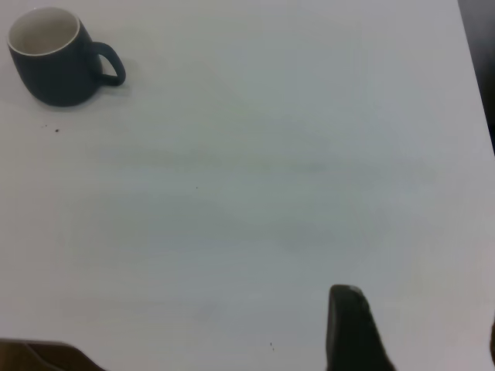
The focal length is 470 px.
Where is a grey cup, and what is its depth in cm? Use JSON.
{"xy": [54, 73], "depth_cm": 52.8}
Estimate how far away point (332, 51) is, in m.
0.627
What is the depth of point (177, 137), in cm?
56.6
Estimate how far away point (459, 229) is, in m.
0.508
